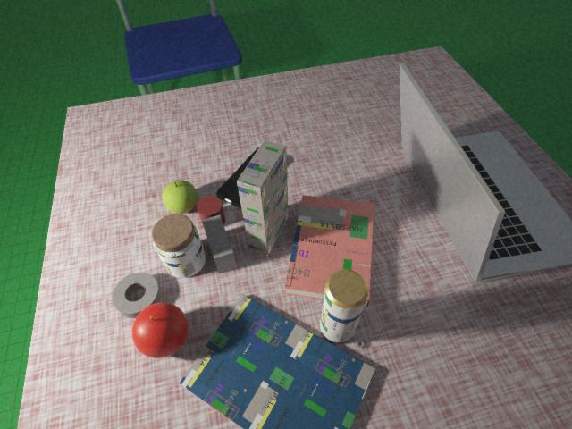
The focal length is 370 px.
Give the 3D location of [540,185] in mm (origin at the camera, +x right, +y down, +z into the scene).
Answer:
(484, -55, 712)

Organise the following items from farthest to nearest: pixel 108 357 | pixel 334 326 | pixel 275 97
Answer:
pixel 275 97
pixel 108 357
pixel 334 326

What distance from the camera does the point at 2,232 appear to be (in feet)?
5.108

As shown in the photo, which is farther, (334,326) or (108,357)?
(108,357)

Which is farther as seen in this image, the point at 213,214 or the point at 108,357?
the point at 213,214

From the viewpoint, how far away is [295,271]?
601 millimetres

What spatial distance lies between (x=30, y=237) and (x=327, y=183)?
1.395m

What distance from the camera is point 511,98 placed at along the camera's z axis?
203.0 centimetres

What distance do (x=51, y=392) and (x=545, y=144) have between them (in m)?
2.125

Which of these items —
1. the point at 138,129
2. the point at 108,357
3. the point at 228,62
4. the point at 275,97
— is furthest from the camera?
the point at 228,62

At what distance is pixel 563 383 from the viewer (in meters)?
0.512

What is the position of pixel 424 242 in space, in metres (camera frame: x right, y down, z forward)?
(0.241, 0.049, 0.654)

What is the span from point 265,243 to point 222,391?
0.226m

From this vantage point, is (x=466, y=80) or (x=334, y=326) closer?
(x=334, y=326)

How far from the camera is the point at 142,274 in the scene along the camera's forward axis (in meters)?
0.605

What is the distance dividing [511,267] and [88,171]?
2.674 feet

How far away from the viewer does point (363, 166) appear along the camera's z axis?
2.520 feet

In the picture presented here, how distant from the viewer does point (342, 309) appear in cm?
45.1

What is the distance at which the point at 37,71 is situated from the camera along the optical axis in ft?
7.519

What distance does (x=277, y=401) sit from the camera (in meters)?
0.496

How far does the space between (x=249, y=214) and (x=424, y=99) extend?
319 millimetres

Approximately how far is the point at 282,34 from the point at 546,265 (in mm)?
2332

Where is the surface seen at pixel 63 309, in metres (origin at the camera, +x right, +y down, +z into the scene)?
(-0.352, 0.151, 0.592)
